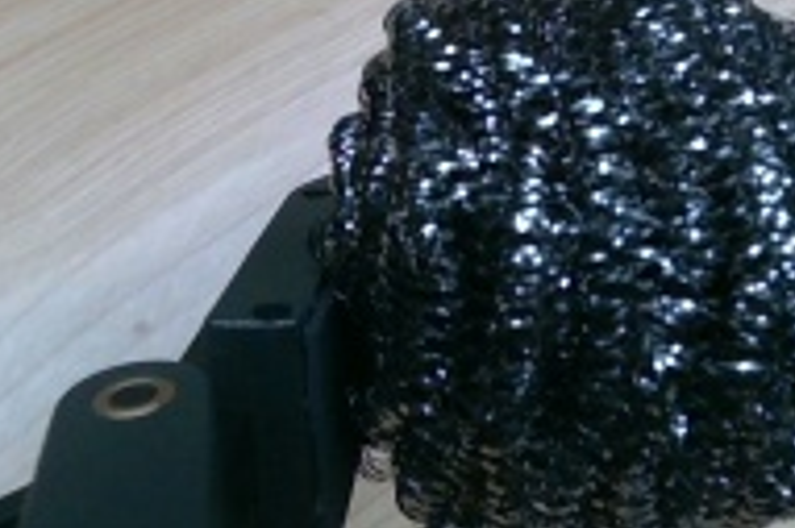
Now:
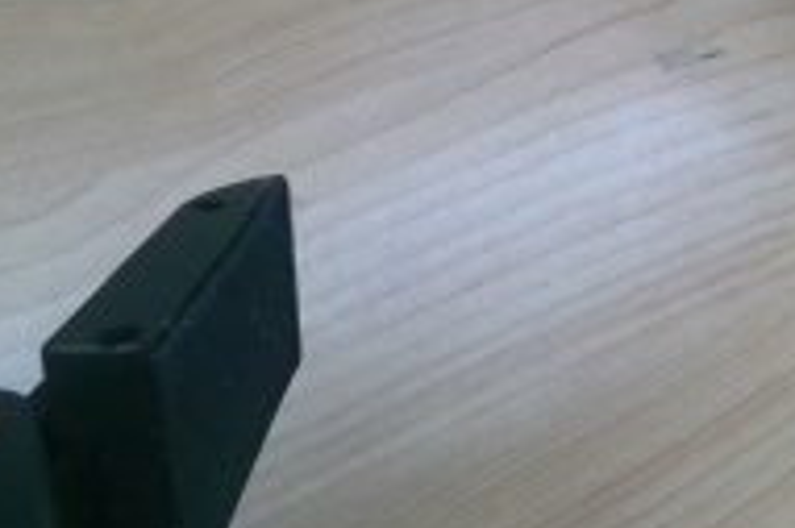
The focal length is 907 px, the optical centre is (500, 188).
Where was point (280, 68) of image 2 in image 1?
[116, 172]
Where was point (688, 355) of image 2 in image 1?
hidden
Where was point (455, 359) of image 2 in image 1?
hidden
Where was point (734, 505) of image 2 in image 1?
out of view
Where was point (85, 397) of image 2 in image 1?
on the gripper
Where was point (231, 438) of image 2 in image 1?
on the gripper
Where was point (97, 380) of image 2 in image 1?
on the gripper
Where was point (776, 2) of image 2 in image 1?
out of view
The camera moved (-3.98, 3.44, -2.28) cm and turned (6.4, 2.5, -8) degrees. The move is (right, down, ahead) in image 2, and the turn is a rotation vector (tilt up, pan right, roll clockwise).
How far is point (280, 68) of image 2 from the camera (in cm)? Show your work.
Same point in image 1: (116, 172)
Lens distortion: small
Corrected for the turn = (116, 172) rotated by (-6.4, -2.5, 8) degrees = (67, 217)
Parallax in x = 67 − 280 = -213 px
Pixels from centre = 67 − 500 = -433 px
Depth = (focal length × move right − pixels from centre × move ahead) ÷ parallax = (907 × (-3.98) − (-433) × (-2.28)) ÷ (-213) = (-3609.86 − 987.24) ÷ (-213) = -4597.1 ÷ (-213) = 21.6 cm
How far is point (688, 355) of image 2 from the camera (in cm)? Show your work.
Same point in image 1: hidden, so can't triangulate
Estimated depth ≈ 20.0 cm
